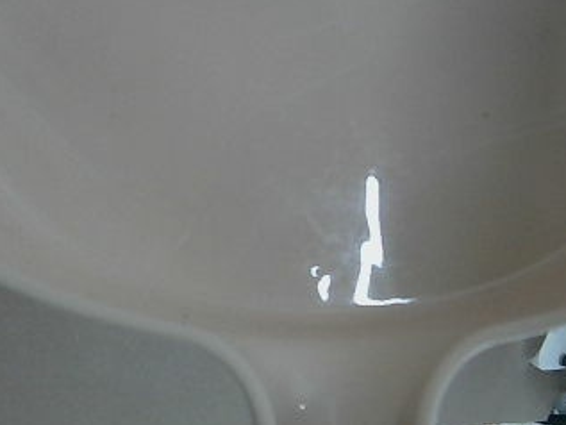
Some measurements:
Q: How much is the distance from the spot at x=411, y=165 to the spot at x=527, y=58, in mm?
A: 43 mm
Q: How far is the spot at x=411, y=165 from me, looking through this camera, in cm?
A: 20.8 cm
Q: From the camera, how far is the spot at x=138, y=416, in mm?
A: 473 mm
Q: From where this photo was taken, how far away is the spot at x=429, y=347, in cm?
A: 14.7 cm
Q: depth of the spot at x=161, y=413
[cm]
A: 48.3 cm
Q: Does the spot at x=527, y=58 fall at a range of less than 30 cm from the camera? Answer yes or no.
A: yes
